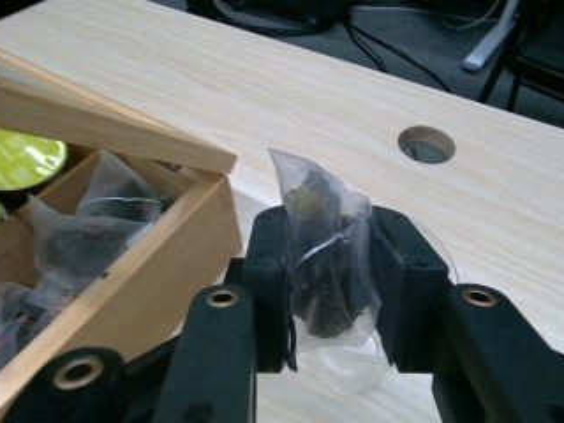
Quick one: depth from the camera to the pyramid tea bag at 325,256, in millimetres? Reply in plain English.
About 84 millimetres.
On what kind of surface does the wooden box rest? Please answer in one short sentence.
It rests on a table with a light wood-grain surface.
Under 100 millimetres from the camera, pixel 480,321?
yep
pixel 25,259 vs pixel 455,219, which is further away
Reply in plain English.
Probably pixel 455,219.
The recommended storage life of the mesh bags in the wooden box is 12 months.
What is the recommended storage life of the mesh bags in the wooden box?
12 months
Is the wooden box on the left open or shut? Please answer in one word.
Open
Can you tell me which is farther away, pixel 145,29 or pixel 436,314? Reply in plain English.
Pixel 145,29 is farther.
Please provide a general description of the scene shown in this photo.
A black two-fingered gripper holds a translucent mesh tea bag with dark contents above a clear, round container on a light wood-grain table. To the left is a wooden box containing more mesh bags and a round, lime-green item. Dark cables and furniture legs are visible on the floor beyond the table.
